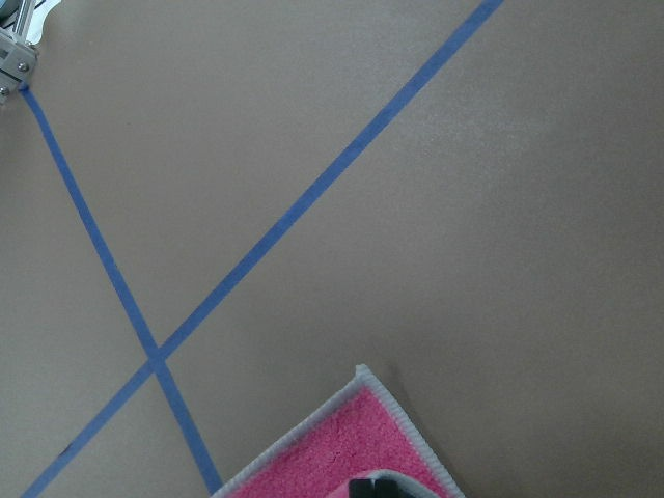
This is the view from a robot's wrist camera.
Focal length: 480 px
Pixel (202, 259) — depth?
It's 0.31 meters away.

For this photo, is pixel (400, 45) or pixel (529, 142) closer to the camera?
The closer one is pixel (529, 142).

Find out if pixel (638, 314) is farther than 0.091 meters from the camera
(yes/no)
Yes.

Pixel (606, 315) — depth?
0.20 meters.

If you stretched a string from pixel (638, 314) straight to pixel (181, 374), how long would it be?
My estimate is 0.24 meters.

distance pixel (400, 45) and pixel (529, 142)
The distance is about 0.10 meters.

